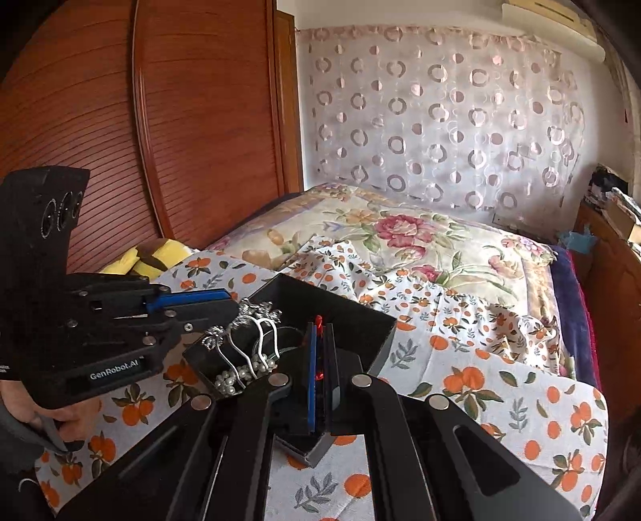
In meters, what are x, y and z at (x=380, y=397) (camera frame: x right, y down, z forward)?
(0.019, 0.040, 0.069)

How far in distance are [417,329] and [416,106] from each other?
1.843m

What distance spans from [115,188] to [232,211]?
1.830ft

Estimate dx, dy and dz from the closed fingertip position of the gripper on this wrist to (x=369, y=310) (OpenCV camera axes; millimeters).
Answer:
(40, -4, 69)

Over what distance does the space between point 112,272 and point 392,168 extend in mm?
1932

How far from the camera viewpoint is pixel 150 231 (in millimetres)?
761

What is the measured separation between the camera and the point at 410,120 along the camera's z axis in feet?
4.969

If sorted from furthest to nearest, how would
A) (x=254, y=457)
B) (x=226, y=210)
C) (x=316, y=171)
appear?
1. (x=316, y=171)
2. (x=226, y=210)
3. (x=254, y=457)

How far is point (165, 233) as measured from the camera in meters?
0.789

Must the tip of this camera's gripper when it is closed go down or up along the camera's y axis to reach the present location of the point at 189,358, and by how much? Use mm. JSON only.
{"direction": "down", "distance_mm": 34}

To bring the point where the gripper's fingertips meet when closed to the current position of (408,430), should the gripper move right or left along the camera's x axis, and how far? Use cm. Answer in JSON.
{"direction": "right", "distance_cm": 2.3}

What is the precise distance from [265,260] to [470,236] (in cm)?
86.0

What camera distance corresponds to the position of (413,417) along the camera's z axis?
0.065 metres

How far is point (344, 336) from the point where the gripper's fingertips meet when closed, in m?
0.098

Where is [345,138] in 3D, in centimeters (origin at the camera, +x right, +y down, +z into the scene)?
(22.1, -111.2, 187.2)

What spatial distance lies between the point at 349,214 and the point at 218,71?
2.937 ft

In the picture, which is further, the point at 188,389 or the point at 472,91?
the point at 472,91

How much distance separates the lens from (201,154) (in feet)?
2.691

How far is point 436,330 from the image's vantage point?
552 millimetres

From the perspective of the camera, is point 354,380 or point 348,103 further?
point 348,103

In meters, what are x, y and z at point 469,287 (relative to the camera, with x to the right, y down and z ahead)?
(0.480, 0.053, 0.681)

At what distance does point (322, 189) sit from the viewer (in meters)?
1.326

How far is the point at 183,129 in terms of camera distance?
0.707 m

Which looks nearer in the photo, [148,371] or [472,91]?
[148,371]

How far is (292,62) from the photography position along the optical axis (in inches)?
61.44

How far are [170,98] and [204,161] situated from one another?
31.3 cm

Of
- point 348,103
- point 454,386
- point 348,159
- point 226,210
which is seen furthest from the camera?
point 348,159
